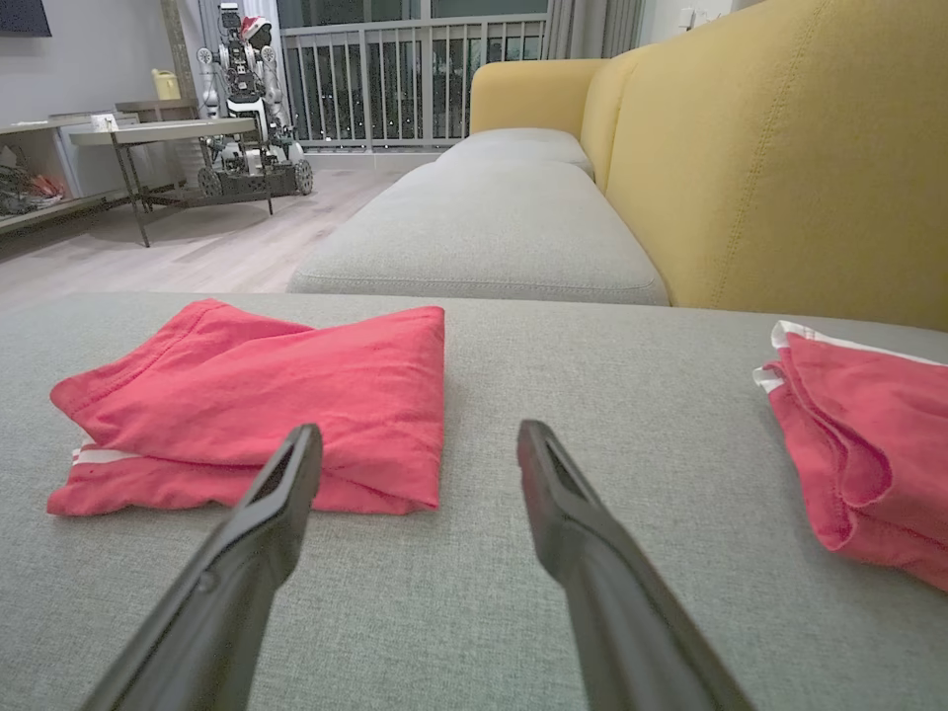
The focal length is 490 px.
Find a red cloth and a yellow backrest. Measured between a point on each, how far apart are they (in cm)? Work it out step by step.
Red cloth: pixel (189, 411), depth ≈ 26.2 cm
Yellow backrest: pixel (826, 169), depth ≈ 48.9 cm
Offset across the image ≈ 60.1 cm
Depth offset = 48.9 − 26.2 = 22.7 cm
Distance = √(offset across the image² + depth offset²) = √(60.1² + 22.7²) = 64.2 cm
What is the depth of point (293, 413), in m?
0.262
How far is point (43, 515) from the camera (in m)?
0.247
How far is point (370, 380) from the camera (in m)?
0.271
